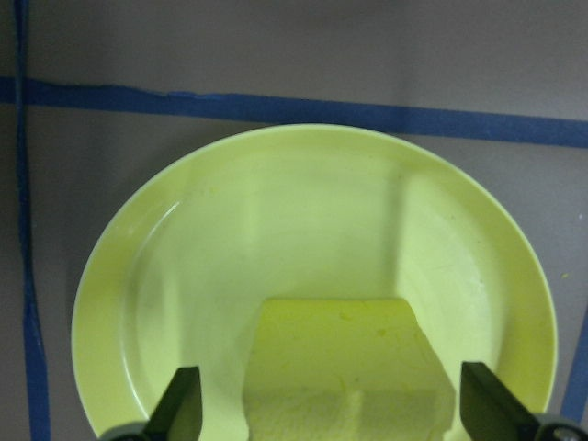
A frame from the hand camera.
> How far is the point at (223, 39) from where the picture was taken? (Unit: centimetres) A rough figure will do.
16 cm.
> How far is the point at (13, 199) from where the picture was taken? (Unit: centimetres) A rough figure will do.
18 cm.
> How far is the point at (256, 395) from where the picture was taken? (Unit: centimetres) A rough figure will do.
13 cm.
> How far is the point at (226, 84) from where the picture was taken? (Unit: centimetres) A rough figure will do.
17 cm.
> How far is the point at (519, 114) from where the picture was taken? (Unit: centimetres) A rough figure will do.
16 cm.
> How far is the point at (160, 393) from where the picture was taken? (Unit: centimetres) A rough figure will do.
19 cm.
